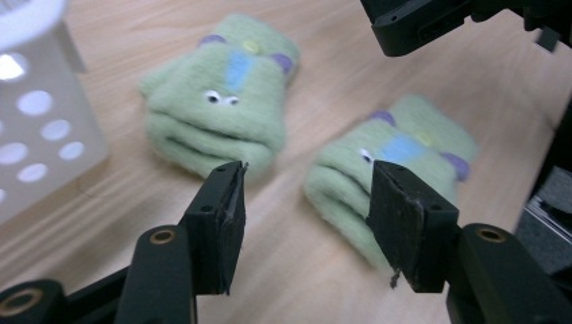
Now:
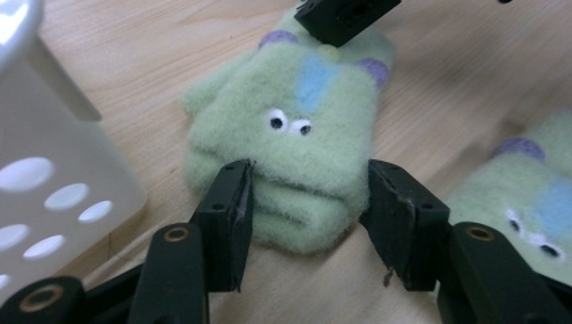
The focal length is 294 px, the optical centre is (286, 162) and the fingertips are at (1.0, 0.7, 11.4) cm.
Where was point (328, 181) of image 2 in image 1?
[253, 129]
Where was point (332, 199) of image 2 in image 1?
[257, 142]
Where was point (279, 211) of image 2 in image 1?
[221, 152]
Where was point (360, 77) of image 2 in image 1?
[271, 65]
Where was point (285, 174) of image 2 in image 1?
[222, 126]
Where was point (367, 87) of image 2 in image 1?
[276, 72]
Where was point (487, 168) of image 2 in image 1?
[357, 128]
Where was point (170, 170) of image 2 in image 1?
[127, 135]
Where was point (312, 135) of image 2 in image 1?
[239, 103]
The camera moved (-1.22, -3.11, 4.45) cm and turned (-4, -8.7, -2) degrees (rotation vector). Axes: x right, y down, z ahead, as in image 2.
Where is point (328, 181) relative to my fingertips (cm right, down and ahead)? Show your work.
Match in image 1: (253, 129)
Lens distortion: small
Corrected for the turn = (253, 129) rotated by (4, 8.7, 2) degrees = (299, 108)
Parallax in y = 108 − 181 = -73 px
Pixels from centre = 108 − 162 = -54 px
Depth = (focal length × move down − pixels from centre × move ahead) / parallax = (294 × (-3.11) − (-54) × 4.45) / (-73) = (-914.34 − (-240.3)) / (-73) = -674.04 / (-73) = 9.2 cm
Right of the camera = (x − centre x) × depth / focal length = (328 − 286) × 9.2 / 294 = 1.3 cm
Down from the camera = (y − centre y) × depth / focal length = (181 − 162) × 9.2 / 294 = 0.6 cm
Offset = (right, down, depth) − fingertips = (1.3, 0.6, 9.2) − (1.0, 0.7, 11.4) = (0.3, -0.1, -2.2) cm
Between the fingers? yes
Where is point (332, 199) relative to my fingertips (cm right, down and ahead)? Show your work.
Match in image 1: (257, 142)
Lens distortion: small
Corrected for the turn = (257, 142) rotated by (4, 8.7, 2) degrees = (303, 121)
Parallax in y = 121 − 199 = -78 px
Pixels from centre = 121 − 162 = -41 px
Depth = (focal length × move down − pixels from centre × move ahead) / parallax = (294 × (-3.11) − (-41) × 4.45) / (-78) = (-914.34 − (-182.45)) / (-78) = -731.89 / (-78) = 9.4 cm
Right of the camera = (x − centre x) × depth / focal length = (332 − 286) × 9.4 / 294 = 1.5 cm
Down from the camera = (y − centre y) × depth / focal length = (199 − 162) × 9.4 / 294 = 1.2 cm
Offset = (right, down, depth) − fingertips = (1.5, 1.2, 9.4) − (1.0, 0.7, 11.4) = (0.5, 0.5, -2.0) cm
Between the fingers? yes
